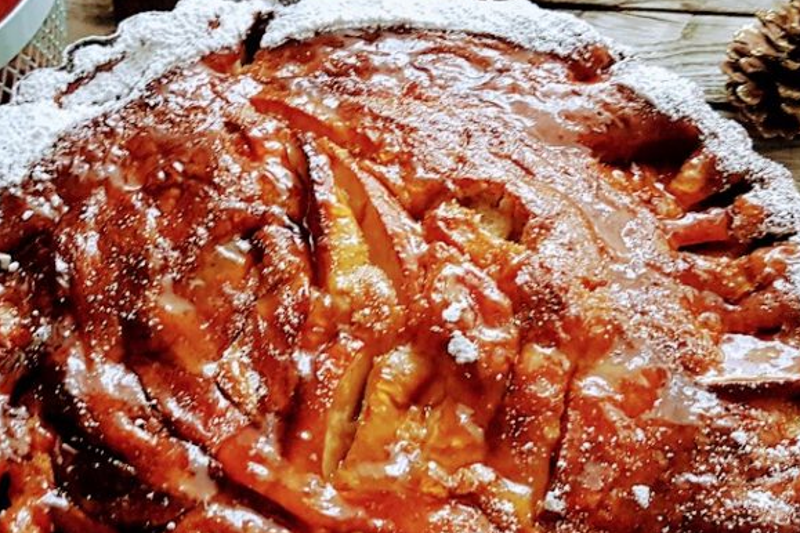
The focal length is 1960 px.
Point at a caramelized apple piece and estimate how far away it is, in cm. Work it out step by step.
Location: (529, 425)
Opposite edges: (520, 522), (545, 345)
Size in pixels = √((545 - 520)² + (522 - 345)²) = 179 px
Physical size ≈ 4.9 cm
Depth = focal length × physical size / size in pixels = 1960 × 4.9 / 179 = 53.7 cm
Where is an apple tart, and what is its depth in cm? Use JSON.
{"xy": [386, 401], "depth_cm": 53.7}
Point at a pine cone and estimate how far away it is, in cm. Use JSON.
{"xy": [791, 69], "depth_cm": 67.2}
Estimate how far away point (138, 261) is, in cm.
55.9
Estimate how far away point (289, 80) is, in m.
0.596
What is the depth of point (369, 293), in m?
0.549
